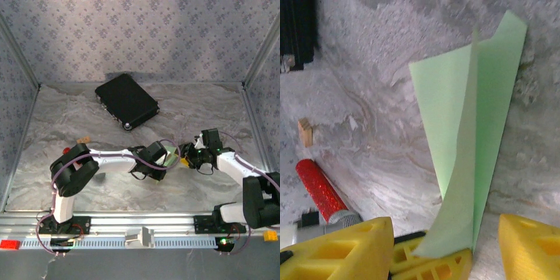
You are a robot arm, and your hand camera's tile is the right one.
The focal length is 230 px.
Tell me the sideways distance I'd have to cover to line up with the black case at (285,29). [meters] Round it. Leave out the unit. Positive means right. -0.16
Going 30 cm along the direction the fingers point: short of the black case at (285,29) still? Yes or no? no
